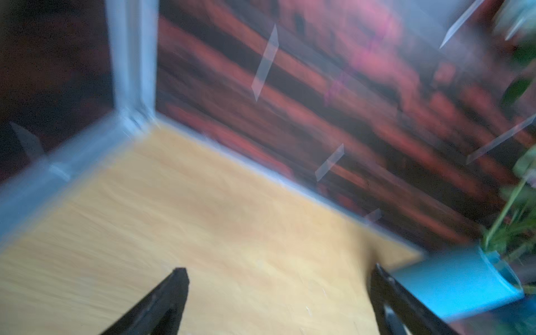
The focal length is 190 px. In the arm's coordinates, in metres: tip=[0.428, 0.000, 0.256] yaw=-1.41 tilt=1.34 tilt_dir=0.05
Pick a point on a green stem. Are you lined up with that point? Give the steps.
Green stem: at (486, 241)
Going straight down, the gripper lands: below the picture
Offset right in the picture ≈ 0.364 m
Offset up in the picture ≈ 0.109 m
Picture right, in the arm's axes = (cos(yaw), sin(yaw)) = (cos(-1.41), sin(-1.41)) = (0.160, -0.987)
Picture up, in the arm's axes = (-sin(yaw), cos(yaw)) = (0.987, 0.160)
Move = offset right × picture right + offset up × picture up = 0.364 × (0.160, -0.987) + 0.109 × (0.987, 0.160) = (0.166, -0.342) m
Target = tip + move = (0.428, 0.000) + (0.166, -0.342) = (0.594, -0.342) m
Length of the move = √(0.166² + (-0.342)²) = 0.380 m
Lined up (within 0.02 m)? 0.380 ≥ 0.02, so no
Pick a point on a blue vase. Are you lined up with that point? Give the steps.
Blue vase: at (456, 282)
Going straight down, the gripper lands: below the picture
Offset right in the picture ≈ 0.343 m
Offset up in the picture ≈ 0.071 m
Picture right, in the arm's axes = (cos(yaw), sin(yaw)) = (cos(-1.41), sin(-1.41)) = (0.160, -0.987)
Picture up, in the arm's axes = (-sin(yaw), cos(yaw)) = (0.987, 0.160)
Move = offset right × picture right + offset up × picture up = 0.343 × (0.160, -0.987) + 0.071 × (0.987, 0.160) = (0.125, -0.327) m
Target = tip + move = (0.428, 0.000) + (0.125, -0.327) = (0.553, -0.327) m
Length of the move = √(0.125² + (-0.327)²) = 0.350 m
Lined up (within 0.02 m)? 0.350 ≥ 0.02, so no
